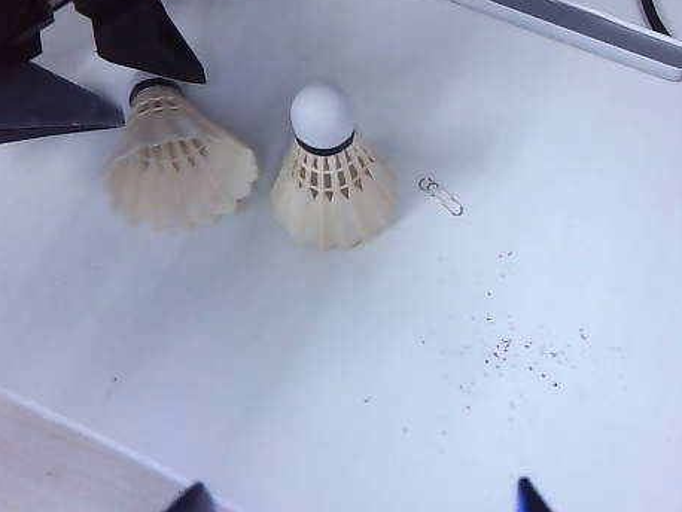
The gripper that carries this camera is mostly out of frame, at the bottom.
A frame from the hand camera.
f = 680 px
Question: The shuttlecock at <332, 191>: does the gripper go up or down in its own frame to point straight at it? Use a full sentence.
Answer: In the gripper frame, the vertical direction toward the shuttlecock at <332, 191> is down.

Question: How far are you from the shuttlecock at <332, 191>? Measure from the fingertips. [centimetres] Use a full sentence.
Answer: Distance from the claw tips to the shuttlecock at <332, 191> is estimated at 22.1cm.

